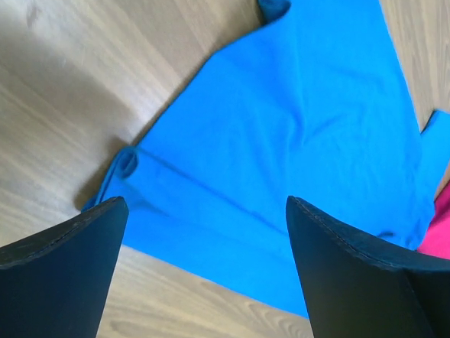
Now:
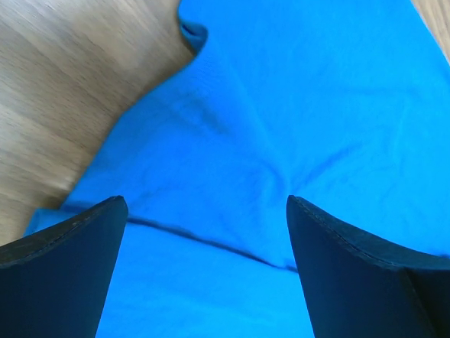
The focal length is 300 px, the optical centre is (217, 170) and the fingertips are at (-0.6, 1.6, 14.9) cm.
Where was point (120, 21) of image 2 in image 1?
out of view
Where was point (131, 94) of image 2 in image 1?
[218, 43]
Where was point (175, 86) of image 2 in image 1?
[252, 41]
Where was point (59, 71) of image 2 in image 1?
[180, 16]
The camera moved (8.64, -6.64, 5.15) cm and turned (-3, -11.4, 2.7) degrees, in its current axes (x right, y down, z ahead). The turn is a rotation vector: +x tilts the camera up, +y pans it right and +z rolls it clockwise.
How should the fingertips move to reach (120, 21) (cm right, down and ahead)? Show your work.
Same point in image 1: out of view, so can't triangulate
Depth ≈ 14.7 cm
Right of the camera = (x − centre x) × depth / focal length = (120 − 217) × 14.7 / 300 = -4.8 cm
Down from the camera = (y − centre y) × depth / focal length = (21 − 170) × 14.7 / 300 = -7.3 cm
From the fingertips = (right, down, depth) − fingertips = (-4.8, -7.3, 14.7) − (-0.6, 1.6, 14.9) = (-4.2, -8.9, -0.2) cm
Between the fingers? no
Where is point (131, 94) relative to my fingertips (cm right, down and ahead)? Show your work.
Same point in image 1: (218, 43)
Lens distortion: small
Corrected for the turn = (218, 43) rotated by (3, 11.4, -2.7) degrees = (273, 20)
Parallax in x = 273 − 131 = 142 px
Pixels from centre = 273 − 217 = 56 px
Depth = (focal length × move right − pixels from centre × move ahead) / parallax = (300 × 8.64 − 56 × 5.15) / 142 = (2592 − 288.4) / 142 = 2303.6 / 142 = 16.2 cm
Right of the camera = (x − centre x) × depth / focal length = (131 − 217) × 16.2 / 300 = -4.6 cm
Down from the camera = (y − centre y) × depth / focal length = (94 − 170) × 16.2 / 300 = -4.1 cm
From the fingertips = (right, down, depth) − fingertips = (-4.6, -4.1, 16.2) − (-0.6, 1.6, 14.9) = (-4.0, -5.7, 1.3) cm
Between the fingers? no
